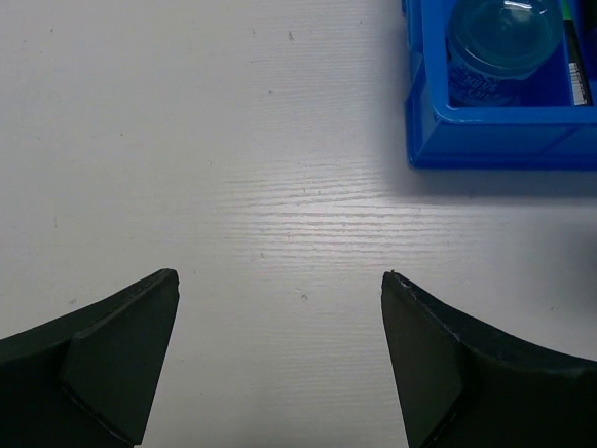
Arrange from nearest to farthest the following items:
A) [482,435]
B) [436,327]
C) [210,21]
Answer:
[482,435], [436,327], [210,21]

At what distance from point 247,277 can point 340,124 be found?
136 millimetres

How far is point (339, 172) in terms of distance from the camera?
0.304 metres

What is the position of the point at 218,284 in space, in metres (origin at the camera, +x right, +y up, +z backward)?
(-0.058, -0.043, -0.289)

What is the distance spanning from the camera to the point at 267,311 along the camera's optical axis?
0.928 ft

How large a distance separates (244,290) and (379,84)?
189 mm

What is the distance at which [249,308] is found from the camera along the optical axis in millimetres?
284

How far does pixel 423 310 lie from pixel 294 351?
19.0 centimetres

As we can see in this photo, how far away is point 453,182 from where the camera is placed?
0.298m

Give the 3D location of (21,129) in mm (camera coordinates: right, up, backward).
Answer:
(-226, 77, -323)

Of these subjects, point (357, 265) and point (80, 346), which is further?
point (357, 265)

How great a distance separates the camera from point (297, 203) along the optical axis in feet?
0.983

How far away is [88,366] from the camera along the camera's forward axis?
8.6 centimetres

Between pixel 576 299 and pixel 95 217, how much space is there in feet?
1.155

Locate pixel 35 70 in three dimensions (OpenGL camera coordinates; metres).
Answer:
(-0.221, 0.129, -0.335)

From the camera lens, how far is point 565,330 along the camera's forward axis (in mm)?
272

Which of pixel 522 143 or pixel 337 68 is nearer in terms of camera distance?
pixel 522 143

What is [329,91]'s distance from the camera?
319 mm

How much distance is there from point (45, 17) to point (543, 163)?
0.418 meters

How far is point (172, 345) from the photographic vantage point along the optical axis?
28.0cm

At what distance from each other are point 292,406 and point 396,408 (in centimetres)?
6.9

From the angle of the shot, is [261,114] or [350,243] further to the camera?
[261,114]

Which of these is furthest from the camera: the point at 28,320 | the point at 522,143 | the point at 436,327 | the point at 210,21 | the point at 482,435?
the point at 210,21
